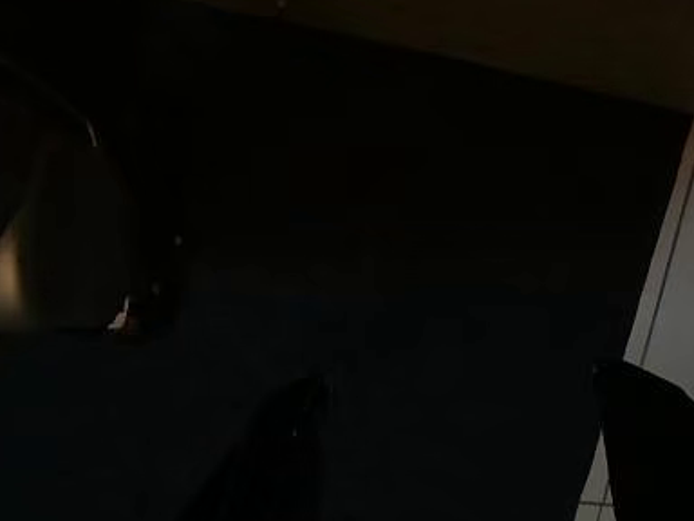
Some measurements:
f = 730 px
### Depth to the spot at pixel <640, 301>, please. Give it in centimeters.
69.9 centimeters

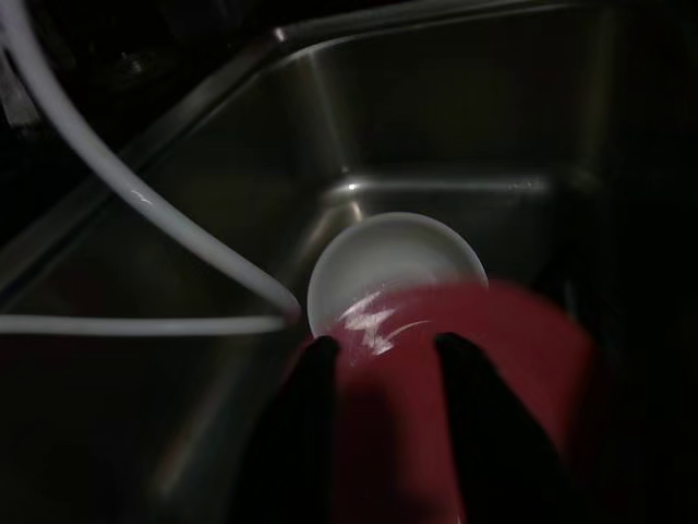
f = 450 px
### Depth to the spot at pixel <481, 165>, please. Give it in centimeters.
49.9 centimeters

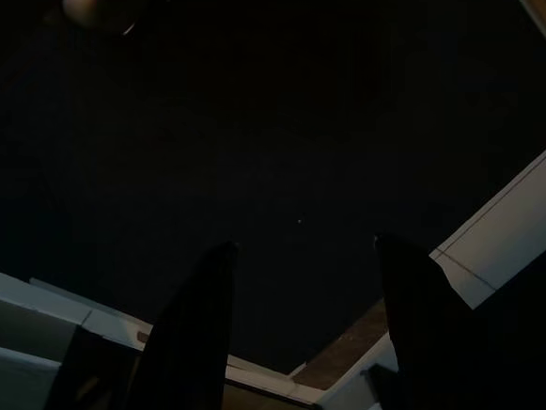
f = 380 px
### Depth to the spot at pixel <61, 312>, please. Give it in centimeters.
85.7 centimeters

